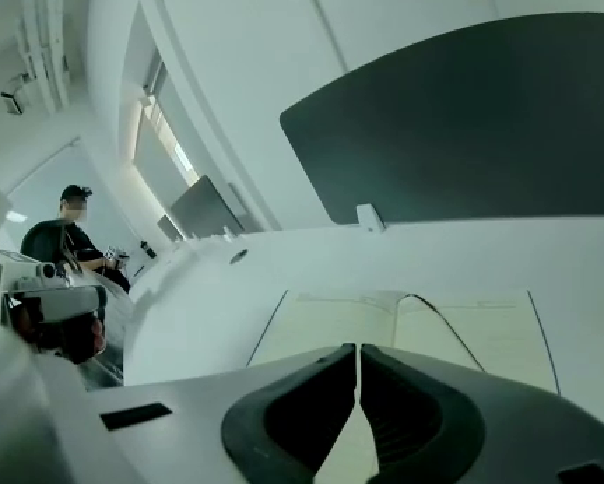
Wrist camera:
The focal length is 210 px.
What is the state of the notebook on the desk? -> Lying open
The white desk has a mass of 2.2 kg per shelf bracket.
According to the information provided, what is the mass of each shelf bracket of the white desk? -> The mass of each shelf bracket is 2.2 kg.
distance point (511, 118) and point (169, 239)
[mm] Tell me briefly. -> About 2539 mm apart.
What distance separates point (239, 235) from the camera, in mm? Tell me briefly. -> Close to 820 mm.
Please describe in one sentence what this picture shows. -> A gripper with two dark fingers is positioned over a notebook on a white desk with dark divider panels, while a person wearing a black cap sits in the background on the left.
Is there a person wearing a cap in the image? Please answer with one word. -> Yes
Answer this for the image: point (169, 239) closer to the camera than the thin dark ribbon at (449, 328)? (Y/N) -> N.
